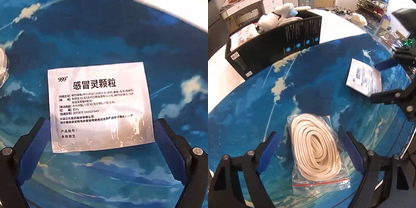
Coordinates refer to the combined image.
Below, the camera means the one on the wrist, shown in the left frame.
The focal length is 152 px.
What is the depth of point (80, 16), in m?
0.180
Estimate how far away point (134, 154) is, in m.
0.140
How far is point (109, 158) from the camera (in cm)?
14.2
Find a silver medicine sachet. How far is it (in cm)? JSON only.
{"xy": [98, 105], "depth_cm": 15.3}
